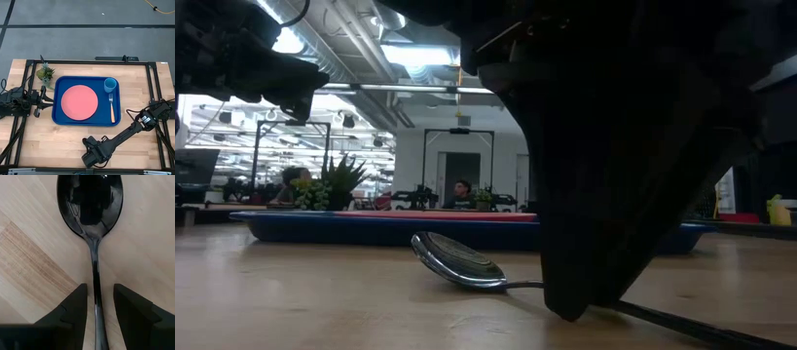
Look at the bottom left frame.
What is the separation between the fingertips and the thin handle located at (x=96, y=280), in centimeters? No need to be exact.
It measures 1 cm.
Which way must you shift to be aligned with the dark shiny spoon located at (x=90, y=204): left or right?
Confirmed: left.
